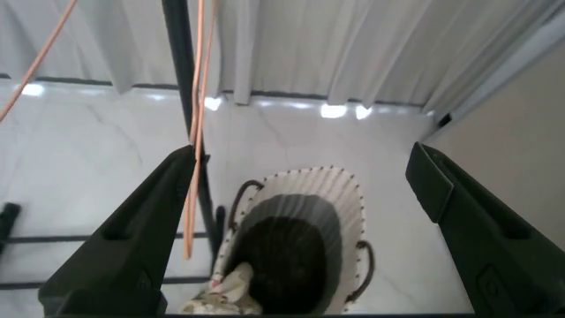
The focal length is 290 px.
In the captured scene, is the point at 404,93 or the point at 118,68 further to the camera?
the point at 404,93

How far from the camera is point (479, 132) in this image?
112.0 centimetres

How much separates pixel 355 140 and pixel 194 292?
982 millimetres

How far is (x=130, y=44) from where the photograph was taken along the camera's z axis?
1.193 m

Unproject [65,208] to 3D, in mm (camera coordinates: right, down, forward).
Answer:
(-801, 184, 1050)

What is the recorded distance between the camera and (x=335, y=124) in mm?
1471

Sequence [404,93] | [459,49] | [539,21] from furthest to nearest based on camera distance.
[404,93], [459,49], [539,21]

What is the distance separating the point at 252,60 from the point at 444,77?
3.238 ft

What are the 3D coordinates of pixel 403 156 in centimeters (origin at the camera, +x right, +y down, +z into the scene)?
(61.4, -1.3, 144.3)

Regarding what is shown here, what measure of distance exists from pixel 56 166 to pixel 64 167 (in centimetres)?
3.3

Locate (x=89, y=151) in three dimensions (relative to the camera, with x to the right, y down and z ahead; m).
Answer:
(-0.792, -0.033, 1.171)

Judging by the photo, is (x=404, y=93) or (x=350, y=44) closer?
(x=350, y=44)

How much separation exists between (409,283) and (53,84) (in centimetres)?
175.8

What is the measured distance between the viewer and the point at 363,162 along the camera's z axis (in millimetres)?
1383

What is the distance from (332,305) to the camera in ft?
2.290

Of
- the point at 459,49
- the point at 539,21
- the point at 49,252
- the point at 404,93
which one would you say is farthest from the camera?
the point at 404,93

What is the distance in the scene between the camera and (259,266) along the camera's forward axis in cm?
104.4

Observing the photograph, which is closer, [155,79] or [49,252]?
[49,252]

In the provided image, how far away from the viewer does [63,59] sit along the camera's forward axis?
122.7 cm

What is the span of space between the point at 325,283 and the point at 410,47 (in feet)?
3.552

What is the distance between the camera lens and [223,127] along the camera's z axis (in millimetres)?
1343

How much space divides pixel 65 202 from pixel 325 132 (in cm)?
113.5

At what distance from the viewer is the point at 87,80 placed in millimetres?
1303
